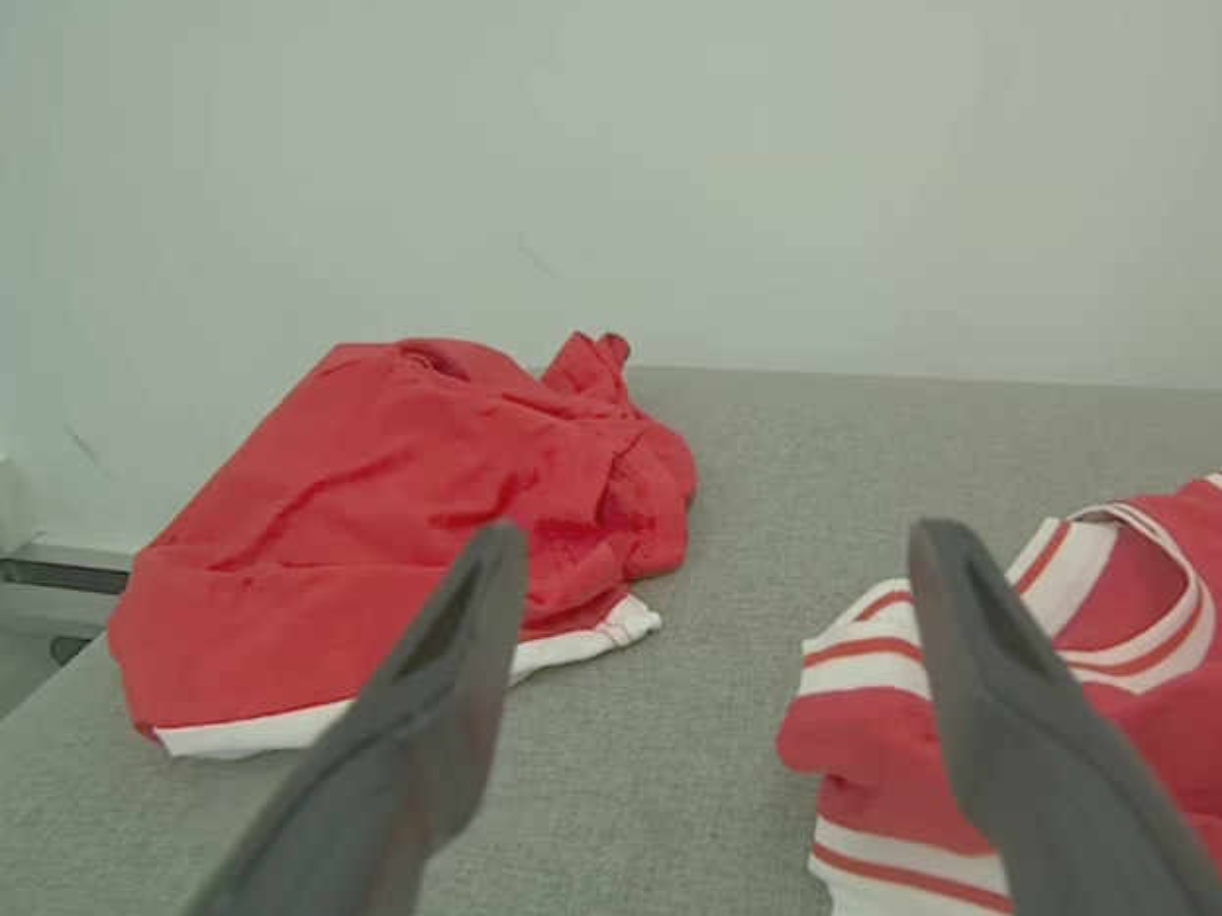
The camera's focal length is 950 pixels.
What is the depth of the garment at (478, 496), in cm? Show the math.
True span ≈ 21.4 cm
Opposite edges: (113, 610), (677, 435)
Span in the image = √((677 − 113)² + (610 − 435)²) = 591 px
Distance = focal length × true span ÷ span in the image = 950 × 21.4 ÷ 591 = 34.4 cm
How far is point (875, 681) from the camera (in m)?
0.20
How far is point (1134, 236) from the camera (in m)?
0.59
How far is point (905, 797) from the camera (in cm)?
19.7
